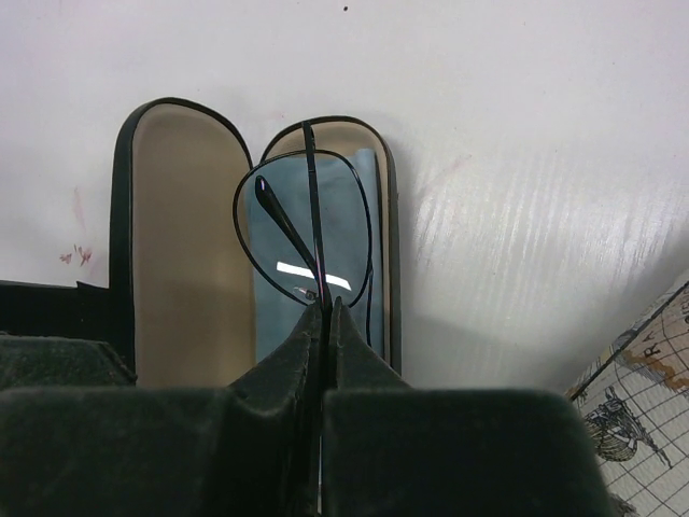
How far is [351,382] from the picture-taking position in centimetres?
8.2

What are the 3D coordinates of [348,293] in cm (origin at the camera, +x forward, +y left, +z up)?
(16.2, 0.0, -1.2)

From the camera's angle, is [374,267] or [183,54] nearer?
[374,267]

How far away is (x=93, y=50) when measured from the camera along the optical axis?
23.5 cm

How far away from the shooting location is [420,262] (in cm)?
17.4

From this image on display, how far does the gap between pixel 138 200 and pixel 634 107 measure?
0.174 metres

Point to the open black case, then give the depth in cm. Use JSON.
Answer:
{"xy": [382, 237], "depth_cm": 16.2}

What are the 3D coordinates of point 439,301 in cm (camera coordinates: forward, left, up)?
(17.1, -3.7, -1.6)

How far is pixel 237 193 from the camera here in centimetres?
18.1

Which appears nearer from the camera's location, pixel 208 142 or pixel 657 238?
pixel 657 238

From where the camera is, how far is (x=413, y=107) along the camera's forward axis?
17.4 cm

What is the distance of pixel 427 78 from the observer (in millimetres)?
172

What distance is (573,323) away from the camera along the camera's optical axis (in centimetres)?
15.4

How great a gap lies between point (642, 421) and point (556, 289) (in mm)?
53

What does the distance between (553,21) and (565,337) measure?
11.8cm

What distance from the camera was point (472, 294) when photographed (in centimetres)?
16.7

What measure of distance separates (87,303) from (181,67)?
13.1cm

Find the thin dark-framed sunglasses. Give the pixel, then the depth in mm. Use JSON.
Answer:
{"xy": [312, 215], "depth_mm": 161}

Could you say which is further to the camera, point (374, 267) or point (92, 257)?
point (92, 257)
